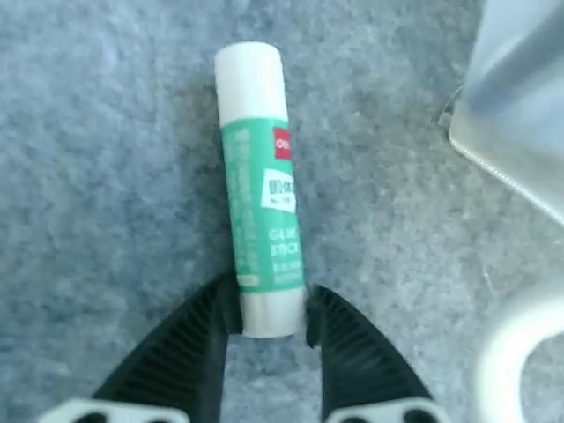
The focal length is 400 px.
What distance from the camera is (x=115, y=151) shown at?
0.11 metres

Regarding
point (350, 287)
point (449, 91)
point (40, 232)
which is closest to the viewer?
point (40, 232)

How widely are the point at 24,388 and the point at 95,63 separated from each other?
8.7 cm

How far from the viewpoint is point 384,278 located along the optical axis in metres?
0.14

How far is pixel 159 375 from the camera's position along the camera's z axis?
0.08 meters

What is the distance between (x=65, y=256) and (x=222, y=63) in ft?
0.22

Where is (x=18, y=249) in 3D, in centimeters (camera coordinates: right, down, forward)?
(-6.9, 1.0, 10.0)

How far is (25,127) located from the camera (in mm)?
104

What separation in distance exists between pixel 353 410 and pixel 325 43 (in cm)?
11.7

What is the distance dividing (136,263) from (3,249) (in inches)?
1.22

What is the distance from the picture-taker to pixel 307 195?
0.432 ft

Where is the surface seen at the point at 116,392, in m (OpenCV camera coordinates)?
(-0.034, 0.035, 0.078)

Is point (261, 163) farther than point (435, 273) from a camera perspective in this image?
No

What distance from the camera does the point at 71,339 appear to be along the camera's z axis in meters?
0.10

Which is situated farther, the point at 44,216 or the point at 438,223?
the point at 438,223

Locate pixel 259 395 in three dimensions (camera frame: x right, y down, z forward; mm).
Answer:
(-10, 54, 118)

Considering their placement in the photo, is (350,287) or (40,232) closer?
(40,232)

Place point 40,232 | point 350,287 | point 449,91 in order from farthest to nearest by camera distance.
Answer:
point 449,91
point 350,287
point 40,232

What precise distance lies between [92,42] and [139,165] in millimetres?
37

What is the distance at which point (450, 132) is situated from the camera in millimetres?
159

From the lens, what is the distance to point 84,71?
110 mm

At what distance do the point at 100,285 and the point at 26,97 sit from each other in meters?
0.05

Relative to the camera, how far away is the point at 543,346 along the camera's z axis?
0.17 meters
